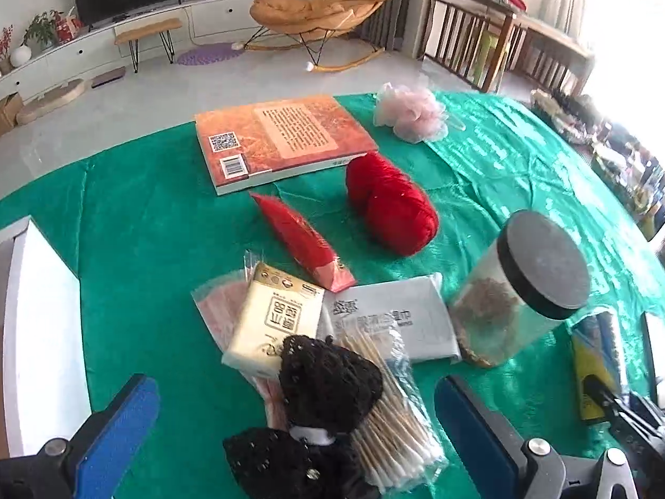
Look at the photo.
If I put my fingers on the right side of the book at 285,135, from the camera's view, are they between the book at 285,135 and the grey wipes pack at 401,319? yes
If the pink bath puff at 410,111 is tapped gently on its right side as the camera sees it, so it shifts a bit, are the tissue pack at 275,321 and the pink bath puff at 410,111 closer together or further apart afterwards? closer together
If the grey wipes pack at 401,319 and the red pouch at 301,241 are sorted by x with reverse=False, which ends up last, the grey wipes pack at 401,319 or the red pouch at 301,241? the grey wipes pack
